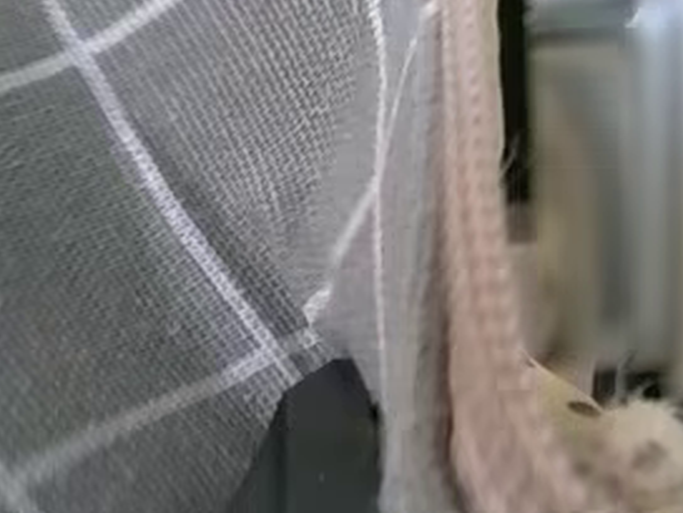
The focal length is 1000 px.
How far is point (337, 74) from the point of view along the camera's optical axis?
102 millimetres

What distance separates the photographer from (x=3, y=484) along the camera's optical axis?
8.4 cm

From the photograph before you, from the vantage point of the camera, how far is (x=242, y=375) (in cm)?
9.7

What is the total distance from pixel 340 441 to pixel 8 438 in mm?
33

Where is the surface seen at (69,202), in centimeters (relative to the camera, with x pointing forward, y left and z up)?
(10.7, 3.0, 0.6)

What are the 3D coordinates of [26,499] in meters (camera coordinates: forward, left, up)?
(0.084, 0.027, -0.021)

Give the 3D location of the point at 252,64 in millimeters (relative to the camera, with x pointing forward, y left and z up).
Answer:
(106, 10, 20)

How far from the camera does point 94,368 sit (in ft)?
0.315

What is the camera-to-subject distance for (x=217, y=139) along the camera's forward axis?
0.351 feet

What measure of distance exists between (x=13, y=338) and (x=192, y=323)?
0.058 feet

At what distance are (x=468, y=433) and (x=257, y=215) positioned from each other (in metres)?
0.050

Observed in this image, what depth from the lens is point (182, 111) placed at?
0.109 metres

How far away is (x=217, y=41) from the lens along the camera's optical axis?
10.9 centimetres

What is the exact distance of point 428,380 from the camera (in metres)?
0.062

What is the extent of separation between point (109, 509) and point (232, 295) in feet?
0.085

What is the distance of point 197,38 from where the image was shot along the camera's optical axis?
110 millimetres
